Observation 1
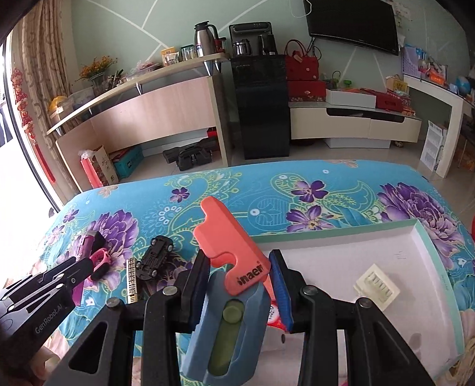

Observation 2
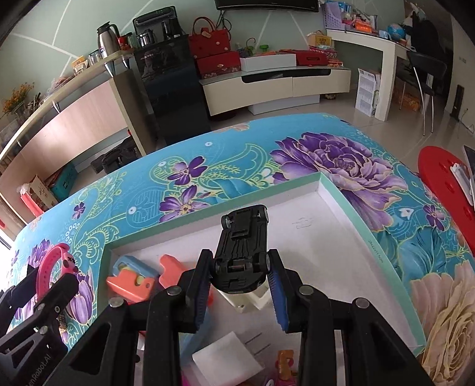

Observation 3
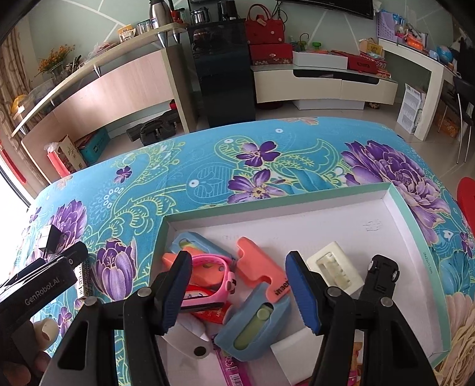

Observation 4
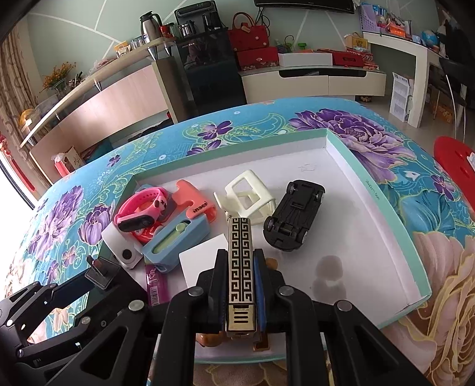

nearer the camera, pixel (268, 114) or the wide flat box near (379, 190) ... wide flat box near (379, 190)
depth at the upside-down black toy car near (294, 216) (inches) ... 5.9
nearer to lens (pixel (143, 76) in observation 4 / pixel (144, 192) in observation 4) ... pixel (144, 192) in observation 4
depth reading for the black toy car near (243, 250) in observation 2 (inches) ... 4.6
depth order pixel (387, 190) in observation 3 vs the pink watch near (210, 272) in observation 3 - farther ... pixel (387, 190) in observation 3
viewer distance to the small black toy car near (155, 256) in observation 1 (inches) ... 9.4
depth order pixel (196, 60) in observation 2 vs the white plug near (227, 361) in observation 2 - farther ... pixel (196, 60) in observation 2
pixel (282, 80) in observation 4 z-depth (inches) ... 44.7
